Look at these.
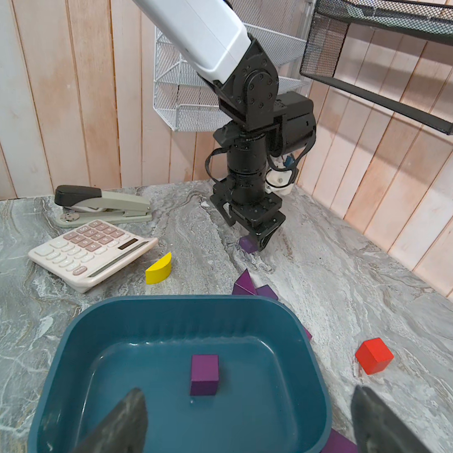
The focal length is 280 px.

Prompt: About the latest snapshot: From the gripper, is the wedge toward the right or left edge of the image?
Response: Right

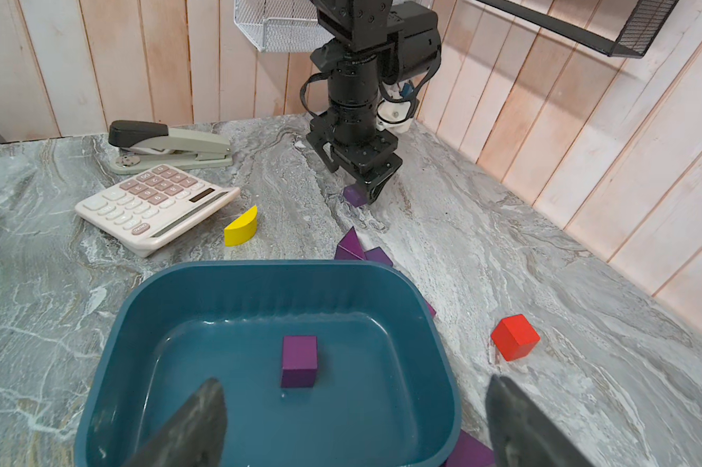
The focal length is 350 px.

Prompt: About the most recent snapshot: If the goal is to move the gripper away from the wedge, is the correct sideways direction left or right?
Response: Left

